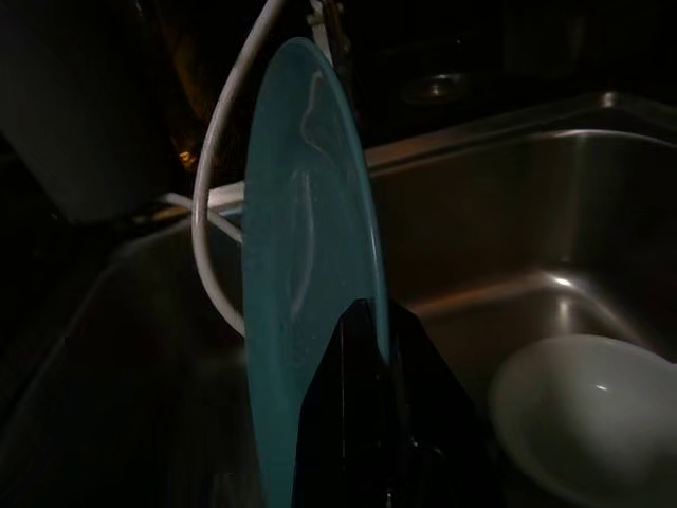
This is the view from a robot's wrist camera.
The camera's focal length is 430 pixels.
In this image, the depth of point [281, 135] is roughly 19 cm.
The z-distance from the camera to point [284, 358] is 21 cm.
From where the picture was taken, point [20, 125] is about 33 cm away.
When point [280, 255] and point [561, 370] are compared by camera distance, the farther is point [561, 370].
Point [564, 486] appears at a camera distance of 31 cm.
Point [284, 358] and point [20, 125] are 30 cm apart.
